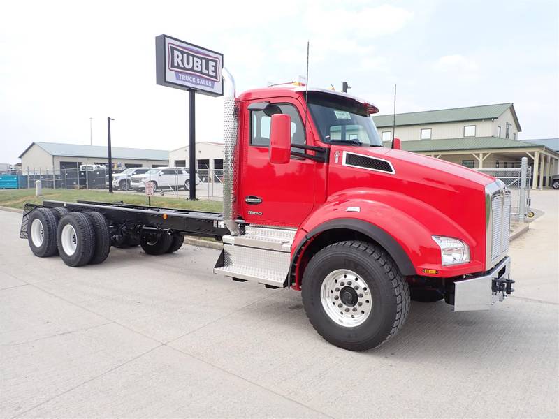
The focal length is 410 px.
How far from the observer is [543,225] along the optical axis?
12.1m

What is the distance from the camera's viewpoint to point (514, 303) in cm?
548

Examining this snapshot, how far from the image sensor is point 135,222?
7305 mm

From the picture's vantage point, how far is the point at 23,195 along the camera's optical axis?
24.4m

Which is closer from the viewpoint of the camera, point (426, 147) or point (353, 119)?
point (353, 119)

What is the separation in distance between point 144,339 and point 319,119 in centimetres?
295

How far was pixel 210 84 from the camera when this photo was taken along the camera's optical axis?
16422 millimetres

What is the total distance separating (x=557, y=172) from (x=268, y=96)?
53453 millimetres

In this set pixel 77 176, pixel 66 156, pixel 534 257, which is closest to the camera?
pixel 534 257

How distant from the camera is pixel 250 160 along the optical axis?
16.2 feet

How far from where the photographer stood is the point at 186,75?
15555 mm

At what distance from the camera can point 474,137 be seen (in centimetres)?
3688

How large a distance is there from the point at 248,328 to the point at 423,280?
1.91 meters

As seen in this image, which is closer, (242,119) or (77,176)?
(242,119)

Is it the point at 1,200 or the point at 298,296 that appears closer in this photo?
the point at 298,296

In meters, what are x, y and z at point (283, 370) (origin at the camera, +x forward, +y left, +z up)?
(3.50, -0.03, -1.38)

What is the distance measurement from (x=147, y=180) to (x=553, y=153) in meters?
36.6

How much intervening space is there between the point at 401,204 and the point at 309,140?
1251 mm

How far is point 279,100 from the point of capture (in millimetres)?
4688

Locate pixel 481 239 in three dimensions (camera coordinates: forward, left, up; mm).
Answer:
(3590, -1778, -268)

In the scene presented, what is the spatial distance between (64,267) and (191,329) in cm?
401

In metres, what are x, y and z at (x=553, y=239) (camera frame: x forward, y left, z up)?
(9.77, -6.56, -0.71)

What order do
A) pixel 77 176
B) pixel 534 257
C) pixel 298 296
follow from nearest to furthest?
pixel 298 296 → pixel 534 257 → pixel 77 176
